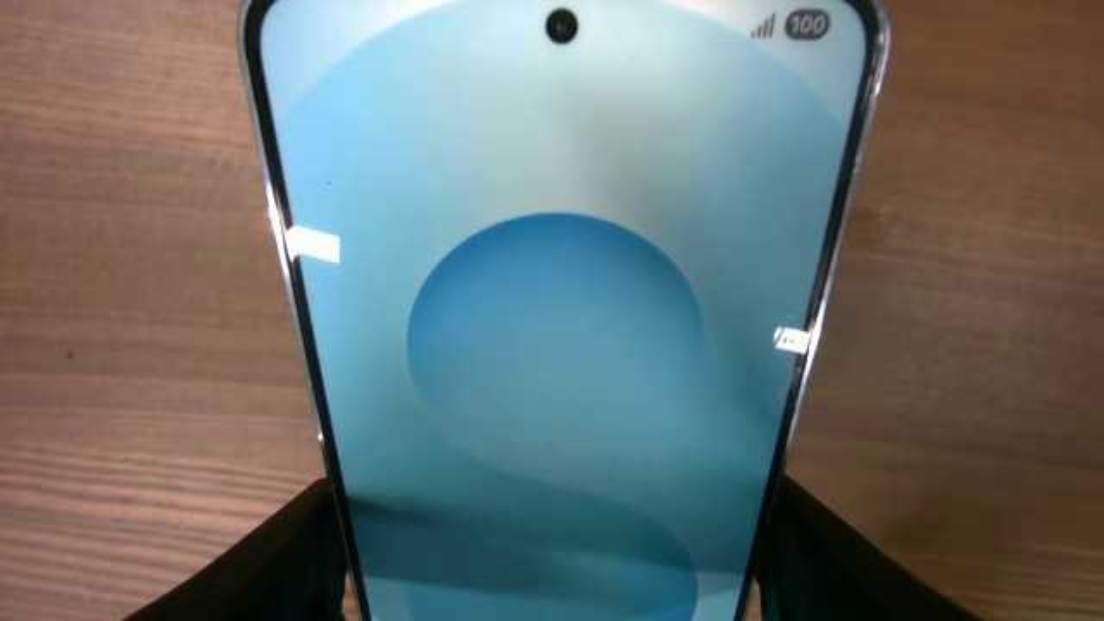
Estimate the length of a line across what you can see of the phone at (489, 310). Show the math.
Actual span ≈ 7.0 cm
Edges: (294, 310), (823, 310)
Apparent span = 823 - 294 = 529 px
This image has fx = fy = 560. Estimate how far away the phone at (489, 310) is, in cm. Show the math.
Depth = focal length * actual span / apparent span = 560 * 7.0 / 529 = 7.4 cm
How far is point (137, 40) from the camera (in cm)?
19.1
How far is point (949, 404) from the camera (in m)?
0.224
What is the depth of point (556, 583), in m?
0.092
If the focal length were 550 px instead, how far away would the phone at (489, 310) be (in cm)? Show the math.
Depth = focal length * actual span / apparent span = 550 * 7.0 / 529 = 7.3 cm
